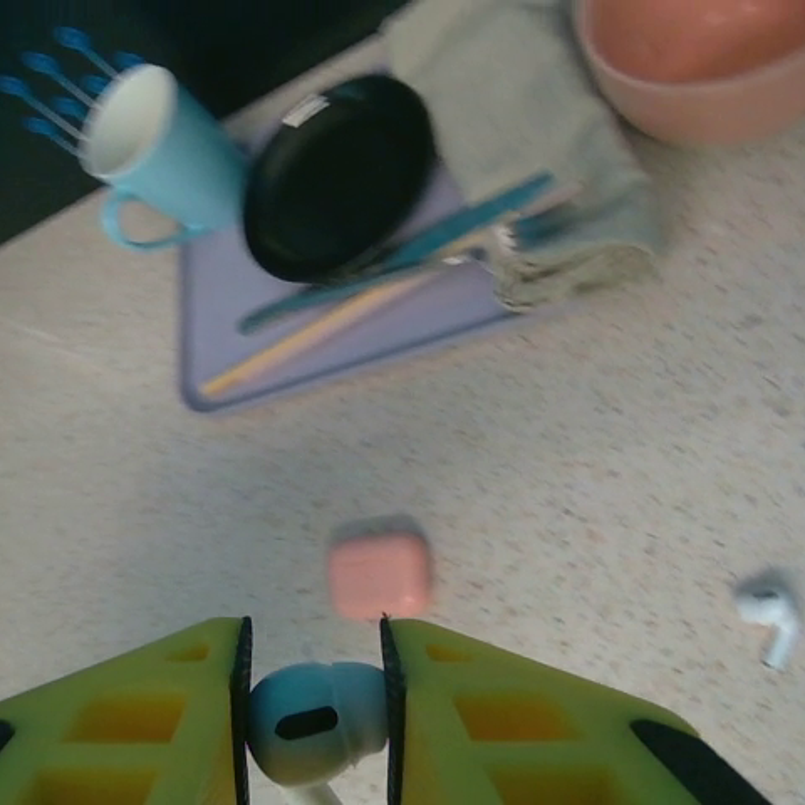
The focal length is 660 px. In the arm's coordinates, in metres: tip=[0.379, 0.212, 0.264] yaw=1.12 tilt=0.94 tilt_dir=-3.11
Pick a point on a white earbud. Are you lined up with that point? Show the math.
White earbud: pixel (309, 725)
Spot straight below the gripper: (317, 653)
Error right in the image ~ 0.003 m
Error up in the image ~ -0.009 m
Image right, in the arm's axes = (cos(yaw), sin(yaw)) = (cos(1.12), sin(1.12)) = (0.436, 0.900)
Image up, in the arm's axes = (-sin(yaw), cos(yaw)) = (-0.900, 0.436)
Move = error right * image right + error up * image up = 0.003 * (0.436, 0.900) + (-0.009) * (-0.900, 0.436) = (0.009, -0.001) m
New position = tip + move = (0.379, 0.212) + (0.009, -0.001) = (0.388, 0.211) m
Distance to move = sqrt(0.009**2 + (-0.001)**2) = 0.009 m
Lined up (within 0.02 m)? 0.009 < 0.02, so yes
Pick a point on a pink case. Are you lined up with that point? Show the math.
Pink case: pixel (381, 571)
Spot straight below the gripper: (317, 653)
Error right in the image ~ -0.110 m, ignoring height (the point only appears right of the landing spot because of the viewpoint)
Error up in the image ~ 0.036 m
Image right, in the arm's axes = (cos(yaw), sin(yaw)) = (cos(1.12), sin(1.12)) = (0.436, 0.900)
Image up, in the arm's axes = (-sin(yaw), cos(yaw)) = (-0.900, 0.436)
Move = error right * image right + error up * image up = -0.110 * (0.436, 0.900) + 0.036 * (-0.900, 0.436) = (-0.080, -0.083) m
New position = tip + move = (0.379, 0.212) + (-0.080, -0.083) = (0.299, 0.129) m
Distance to move = sqrt((-0.080)**2 + (-0.083)**2) = 0.115 m
Lined up (within 0.02 m)? 0.115 >= 0.02, so no
